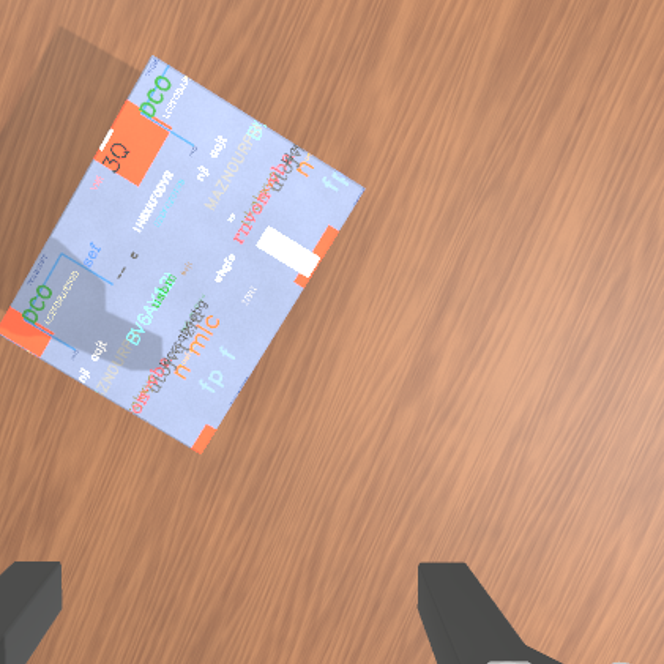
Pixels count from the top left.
How far off is the box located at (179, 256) from the hand's fingertips? Report lengths in centimeters. Round it. Tell me briefly.

Distance from the fingertips to the box: 11cm.

Which of these is nearer to the robot's fingertips: point (628, 620) or point (524, 593)? Answer in a sentence.

From the fingertips, the nearer of point (628, 620) and point (524, 593) is point (524, 593).

gripper cam: up or down to line up with point (78, 620)? Answer in a sentence.

To line up on point (78, 620), the camera view shows the gripper should go down.

Looking down from my wrist, is point (78, 620) off to my left? True or false?

True

Along the direction of approach, how far does point (78, 620) lie ahead of the tips? Report lengths in centimeters. Round it. Answer in a sentence.

The approach-axis offset between the TCP and point (78, 620) is 14cm.

